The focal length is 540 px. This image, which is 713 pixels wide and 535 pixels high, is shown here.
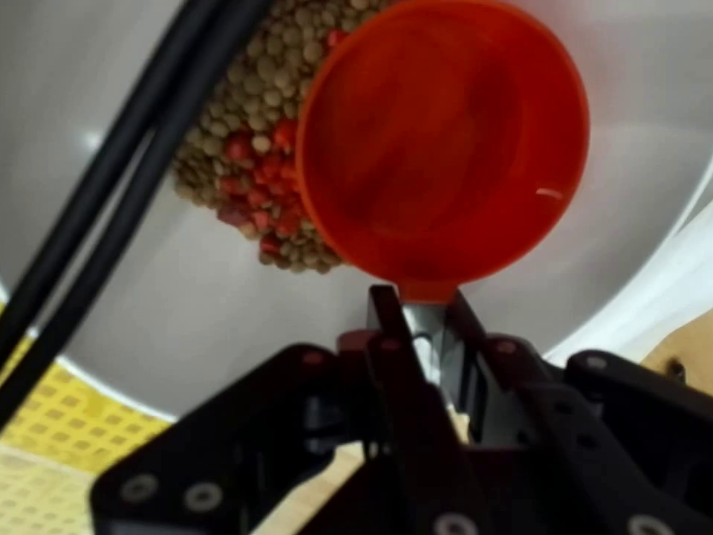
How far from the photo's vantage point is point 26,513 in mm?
257

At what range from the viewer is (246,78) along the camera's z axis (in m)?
0.164

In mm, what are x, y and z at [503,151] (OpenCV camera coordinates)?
(48, -38, 183)

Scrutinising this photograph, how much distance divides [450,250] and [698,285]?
0.537ft

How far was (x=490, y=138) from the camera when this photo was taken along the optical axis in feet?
0.603

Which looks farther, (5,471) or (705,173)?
(5,471)

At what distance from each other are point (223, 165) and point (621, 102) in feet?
0.397

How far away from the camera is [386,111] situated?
178 mm

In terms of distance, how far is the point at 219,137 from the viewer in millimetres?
172

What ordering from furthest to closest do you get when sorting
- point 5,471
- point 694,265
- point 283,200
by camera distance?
point 694,265 → point 5,471 → point 283,200

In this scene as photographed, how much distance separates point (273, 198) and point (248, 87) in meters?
0.037

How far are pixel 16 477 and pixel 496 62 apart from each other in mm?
262

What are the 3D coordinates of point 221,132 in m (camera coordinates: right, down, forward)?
(-0.043, -0.043, 0.170)

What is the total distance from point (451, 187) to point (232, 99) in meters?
0.081

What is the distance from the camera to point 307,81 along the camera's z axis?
0.541ft

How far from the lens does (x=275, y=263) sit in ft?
0.654

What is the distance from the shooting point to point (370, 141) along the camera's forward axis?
0.599ft

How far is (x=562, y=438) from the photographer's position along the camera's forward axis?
0.301 feet

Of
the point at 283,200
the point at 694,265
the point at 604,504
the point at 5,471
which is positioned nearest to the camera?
the point at 604,504

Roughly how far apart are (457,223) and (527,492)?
0.387ft

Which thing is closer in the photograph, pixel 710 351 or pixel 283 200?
pixel 283 200

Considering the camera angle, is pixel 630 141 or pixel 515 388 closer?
pixel 515 388

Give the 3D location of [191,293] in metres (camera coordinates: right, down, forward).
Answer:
(-0.054, 0.008, 0.175)
